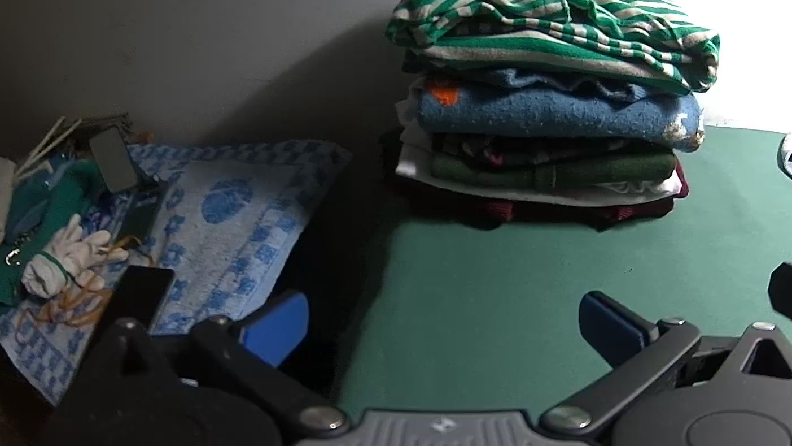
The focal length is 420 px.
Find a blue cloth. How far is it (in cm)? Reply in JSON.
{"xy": [463, 106], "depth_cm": 32.2}
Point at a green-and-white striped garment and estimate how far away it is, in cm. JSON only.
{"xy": [491, 9], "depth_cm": 28.9}
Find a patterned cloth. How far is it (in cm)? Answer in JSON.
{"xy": [235, 211], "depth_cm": 44.9}
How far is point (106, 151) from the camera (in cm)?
40.2
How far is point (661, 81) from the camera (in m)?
0.29
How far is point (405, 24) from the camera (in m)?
0.30
